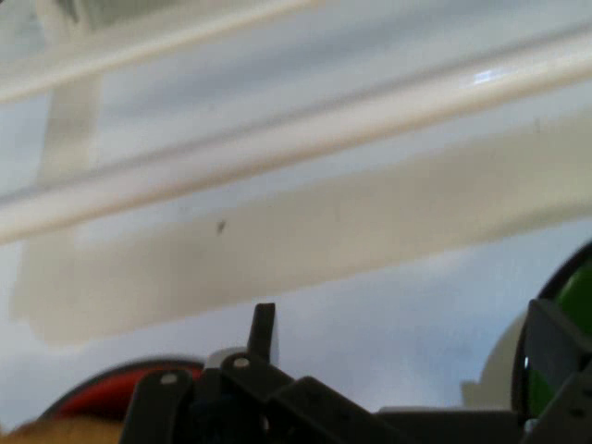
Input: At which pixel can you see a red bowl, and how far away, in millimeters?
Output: x=111, y=393, 243mm
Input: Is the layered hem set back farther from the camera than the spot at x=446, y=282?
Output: This photo doesn't show any layered hem.
